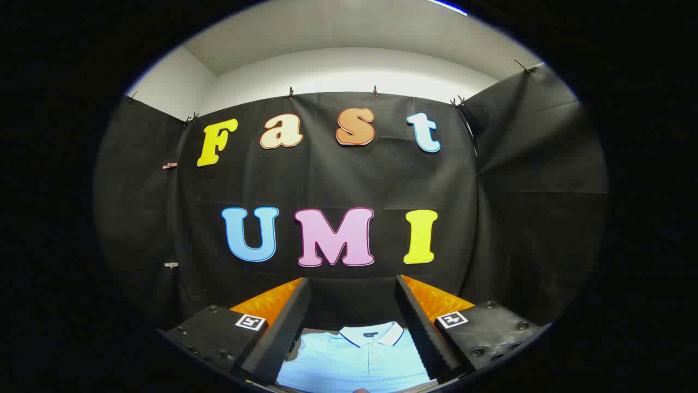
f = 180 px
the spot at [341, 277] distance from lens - 76.1 centimetres
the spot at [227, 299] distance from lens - 68.2 centimetres
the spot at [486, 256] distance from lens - 67.9 centimetres
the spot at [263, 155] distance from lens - 79.6 centimetres
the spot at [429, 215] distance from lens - 80.6 centimetres
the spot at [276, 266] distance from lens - 74.6 centimetres
